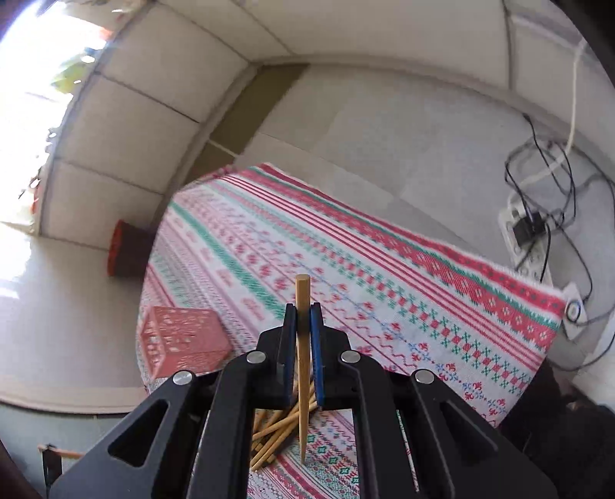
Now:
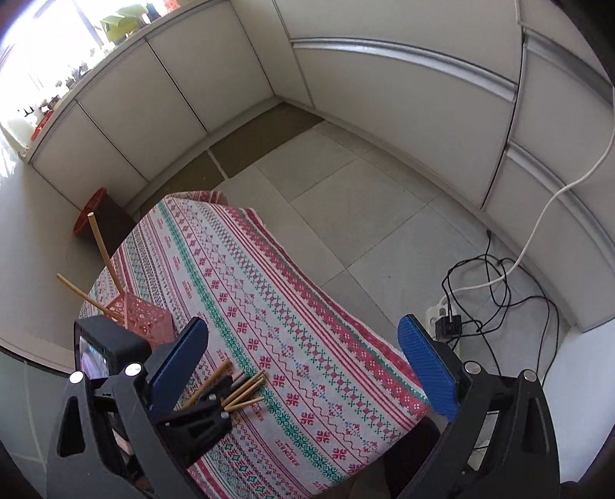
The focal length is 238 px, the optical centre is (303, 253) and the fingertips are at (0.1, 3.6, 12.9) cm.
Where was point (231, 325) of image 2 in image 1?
[284, 301]
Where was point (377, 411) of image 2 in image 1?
[500, 357]
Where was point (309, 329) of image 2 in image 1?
[384, 272]
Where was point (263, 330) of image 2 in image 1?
[325, 293]
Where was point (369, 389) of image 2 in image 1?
[485, 330]
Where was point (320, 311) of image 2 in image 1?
[390, 244]
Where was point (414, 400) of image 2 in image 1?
[538, 328]
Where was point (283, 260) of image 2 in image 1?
[322, 200]
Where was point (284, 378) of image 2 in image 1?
[371, 348]
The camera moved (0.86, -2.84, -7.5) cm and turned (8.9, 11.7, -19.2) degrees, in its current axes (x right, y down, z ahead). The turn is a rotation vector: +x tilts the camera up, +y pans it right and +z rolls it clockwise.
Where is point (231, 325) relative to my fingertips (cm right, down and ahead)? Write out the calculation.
Match in image 1: (284, 301)
Lens distortion: too large to triangulate
Depth ≈ 30.7 cm
Right of the camera ≈ -10.0 cm
Down from the camera ≈ 9.9 cm
From the fingertips = (right, down, depth) − fingertips = (-10.0, 9.9, 30.7) − (0.1, 3.6, 12.9) = (-10.1, 6.3, 17.8) cm
Between the fingers? no
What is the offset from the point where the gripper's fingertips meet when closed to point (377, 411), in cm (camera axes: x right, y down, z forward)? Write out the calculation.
Match in image 1: (500, 357)
Lens distortion: too large to triangulate
Depth ≈ 20.3 cm
Right of the camera ≈ 7.9 cm
Down from the camera ≈ 16.8 cm
From the fingertips = (right, down, depth) − fingertips = (7.9, 16.8, 20.3) − (0.1, 3.6, 12.9) = (7.8, 13.2, 7.4) cm
Between the fingers? no
